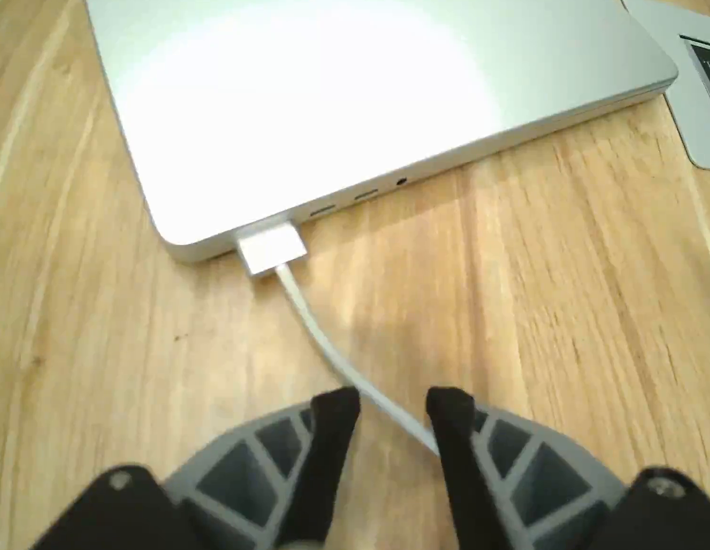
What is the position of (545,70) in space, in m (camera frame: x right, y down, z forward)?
(0.074, -0.081, 0.170)

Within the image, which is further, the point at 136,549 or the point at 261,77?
the point at 261,77

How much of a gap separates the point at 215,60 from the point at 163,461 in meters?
0.126

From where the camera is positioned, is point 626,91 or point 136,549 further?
point 626,91

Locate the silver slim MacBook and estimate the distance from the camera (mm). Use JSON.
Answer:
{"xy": [312, 21], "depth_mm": 166}

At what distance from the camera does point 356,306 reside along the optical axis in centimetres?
14.3

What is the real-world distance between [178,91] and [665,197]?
19.0 cm

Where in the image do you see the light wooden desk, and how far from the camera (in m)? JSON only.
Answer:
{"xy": [549, 296], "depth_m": 0.151}

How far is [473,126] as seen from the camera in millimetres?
155

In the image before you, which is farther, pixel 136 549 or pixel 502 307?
pixel 502 307

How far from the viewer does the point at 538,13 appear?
7.24 inches

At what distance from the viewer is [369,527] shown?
119mm

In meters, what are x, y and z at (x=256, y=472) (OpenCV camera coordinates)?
(-0.019, 0.038, 0.088)

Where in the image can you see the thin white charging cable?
(315, 331)

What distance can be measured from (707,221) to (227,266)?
0.191 m

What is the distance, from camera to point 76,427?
0.399 ft

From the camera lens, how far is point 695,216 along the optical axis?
172 mm

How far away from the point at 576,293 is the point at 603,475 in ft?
0.278

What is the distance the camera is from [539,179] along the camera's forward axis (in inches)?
6.68

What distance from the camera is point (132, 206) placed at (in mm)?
148
